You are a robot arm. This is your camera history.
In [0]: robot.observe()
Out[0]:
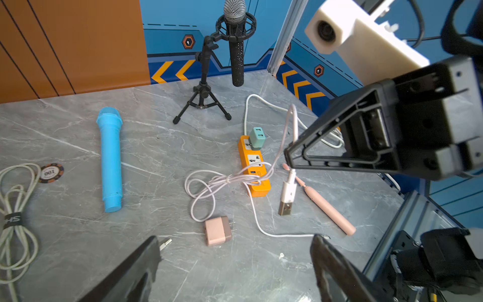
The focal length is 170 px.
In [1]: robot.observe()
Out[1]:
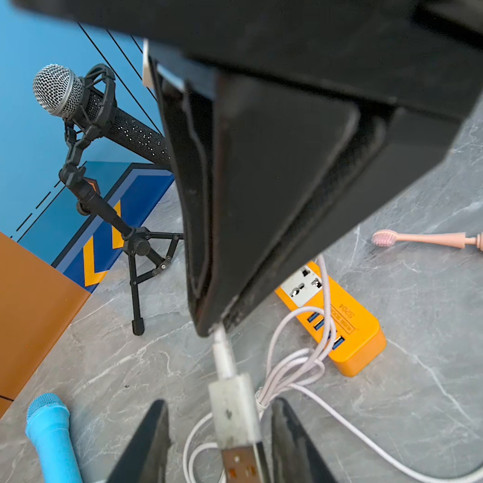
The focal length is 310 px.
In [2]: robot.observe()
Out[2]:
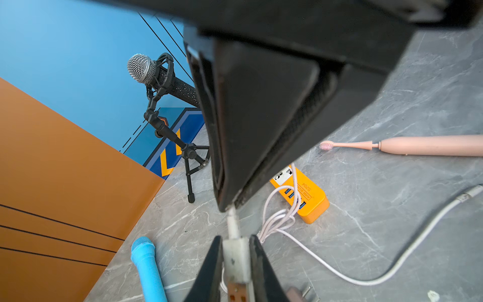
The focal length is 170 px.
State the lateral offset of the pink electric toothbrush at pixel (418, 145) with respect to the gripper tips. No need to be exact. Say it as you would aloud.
twenty-four centimetres to the right
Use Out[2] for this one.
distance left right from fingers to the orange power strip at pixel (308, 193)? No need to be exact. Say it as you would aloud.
eleven centimetres to the right
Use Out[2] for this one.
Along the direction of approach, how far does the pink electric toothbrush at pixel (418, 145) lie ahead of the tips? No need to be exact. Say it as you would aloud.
fourteen centimetres
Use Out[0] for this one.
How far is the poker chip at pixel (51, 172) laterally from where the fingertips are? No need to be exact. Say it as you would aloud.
thirty-six centimetres to the left
